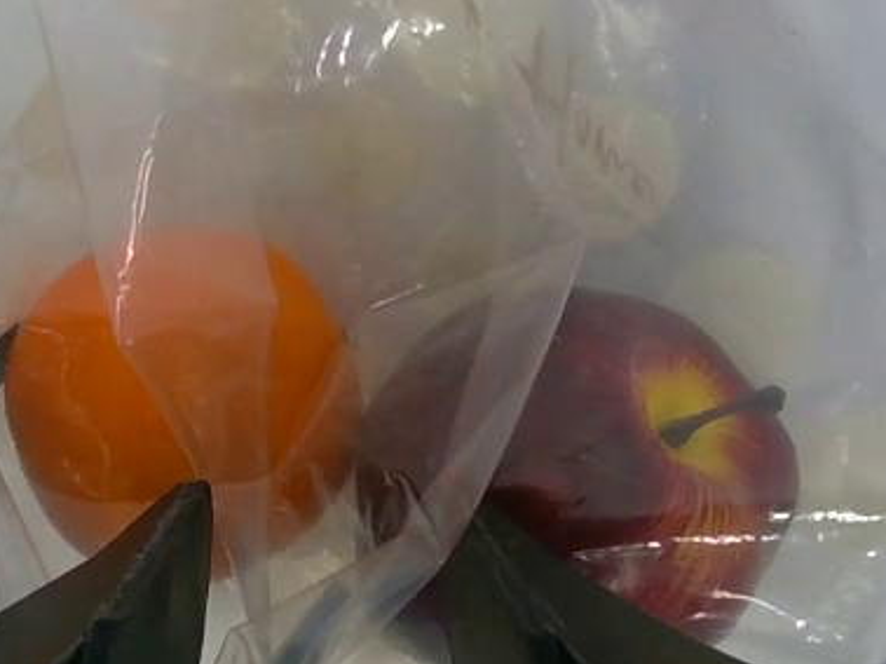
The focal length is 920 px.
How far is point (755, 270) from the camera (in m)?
0.197
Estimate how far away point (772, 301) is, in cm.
19.7
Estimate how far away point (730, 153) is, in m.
0.193
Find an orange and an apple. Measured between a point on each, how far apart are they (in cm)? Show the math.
Orange: at (216, 378), depth ≈ 17.1 cm
Apple: at (648, 465), depth ≈ 14.8 cm
Offset across the image ≈ 7.4 cm
Depth offset = 17.1 - 14.8 = 2.3 cm
Distance = sqrt(offset across the image^2 + depth offset^2) = sqrt(7.4^2 + 2.3^2) = 7.7 cm
